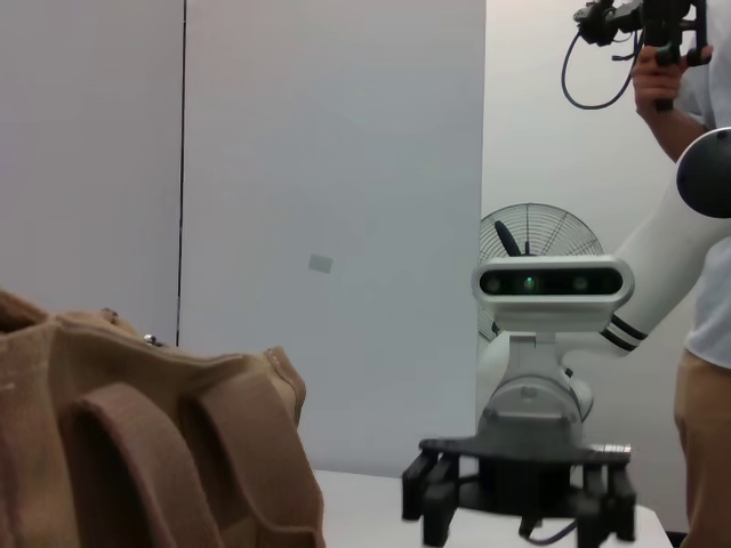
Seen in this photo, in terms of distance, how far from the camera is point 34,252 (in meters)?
0.67

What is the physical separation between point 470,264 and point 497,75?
155.4cm

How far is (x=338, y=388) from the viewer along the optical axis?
0.93 meters

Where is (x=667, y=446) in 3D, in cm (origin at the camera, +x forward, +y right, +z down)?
(212.6, 93.6, 51.5)

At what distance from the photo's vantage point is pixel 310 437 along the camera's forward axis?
93.9 cm

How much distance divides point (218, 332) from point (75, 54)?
399mm

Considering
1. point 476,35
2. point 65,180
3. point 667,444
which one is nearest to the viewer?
point 65,180

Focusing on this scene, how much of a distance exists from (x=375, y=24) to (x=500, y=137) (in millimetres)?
1453

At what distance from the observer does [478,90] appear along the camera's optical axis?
0.88m

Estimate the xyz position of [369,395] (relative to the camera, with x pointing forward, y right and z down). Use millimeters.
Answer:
(921, 15, 157)

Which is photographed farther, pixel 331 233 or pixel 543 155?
pixel 543 155

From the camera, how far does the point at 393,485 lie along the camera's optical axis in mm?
877

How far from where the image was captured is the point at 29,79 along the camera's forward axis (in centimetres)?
66.0

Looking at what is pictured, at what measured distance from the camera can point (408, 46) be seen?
894 millimetres

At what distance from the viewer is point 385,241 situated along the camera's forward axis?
0.91 meters

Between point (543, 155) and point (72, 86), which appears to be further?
point (543, 155)

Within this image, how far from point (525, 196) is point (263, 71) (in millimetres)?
1500

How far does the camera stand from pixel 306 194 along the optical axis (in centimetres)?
93.1

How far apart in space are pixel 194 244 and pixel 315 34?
12.85 inches

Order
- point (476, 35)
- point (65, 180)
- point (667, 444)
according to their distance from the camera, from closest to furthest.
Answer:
point (65, 180) → point (476, 35) → point (667, 444)

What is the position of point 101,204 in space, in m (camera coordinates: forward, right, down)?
(0.779, -0.286, -0.080)

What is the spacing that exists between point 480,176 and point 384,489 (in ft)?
1.34
